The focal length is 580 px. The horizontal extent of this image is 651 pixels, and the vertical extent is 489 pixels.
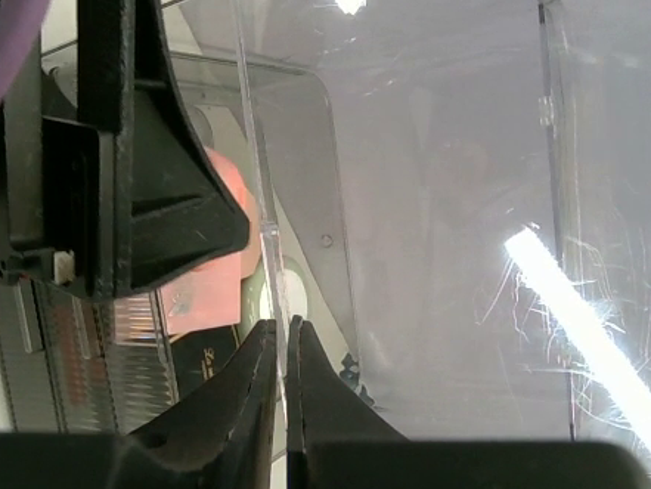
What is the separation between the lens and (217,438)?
2.85 inches

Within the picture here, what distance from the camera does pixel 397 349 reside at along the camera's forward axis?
421 mm

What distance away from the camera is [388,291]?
0.423 m

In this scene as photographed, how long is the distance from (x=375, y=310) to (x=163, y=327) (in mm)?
179

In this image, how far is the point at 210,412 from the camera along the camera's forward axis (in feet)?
0.272

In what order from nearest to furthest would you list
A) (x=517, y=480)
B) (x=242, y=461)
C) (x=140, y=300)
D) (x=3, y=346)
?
(x=517, y=480) < (x=242, y=461) < (x=140, y=300) < (x=3, y=346)

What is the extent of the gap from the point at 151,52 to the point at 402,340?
0.304 meters

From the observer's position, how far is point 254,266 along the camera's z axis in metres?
0.373

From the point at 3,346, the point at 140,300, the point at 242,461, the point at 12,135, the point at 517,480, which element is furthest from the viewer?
the point at 3,346

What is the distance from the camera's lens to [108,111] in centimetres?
15.2

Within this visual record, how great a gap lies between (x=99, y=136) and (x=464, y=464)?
0.140 meters

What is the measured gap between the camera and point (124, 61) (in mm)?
148

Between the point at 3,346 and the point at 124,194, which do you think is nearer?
the point at 124,194

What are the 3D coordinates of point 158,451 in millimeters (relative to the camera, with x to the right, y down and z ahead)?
(-20, 24, 66)

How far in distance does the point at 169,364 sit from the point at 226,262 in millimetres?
69

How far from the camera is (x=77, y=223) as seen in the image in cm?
16.0

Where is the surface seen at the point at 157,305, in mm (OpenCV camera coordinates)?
(-87, 31, 295)

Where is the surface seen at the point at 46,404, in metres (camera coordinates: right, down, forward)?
(-0.170, 0.097, 0.342)

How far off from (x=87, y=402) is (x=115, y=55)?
0.776 feet

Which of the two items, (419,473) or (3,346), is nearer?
(419,473)

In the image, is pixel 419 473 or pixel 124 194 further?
pixel 124 194

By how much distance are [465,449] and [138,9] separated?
152 mm

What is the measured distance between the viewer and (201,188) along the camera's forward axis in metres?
0.203
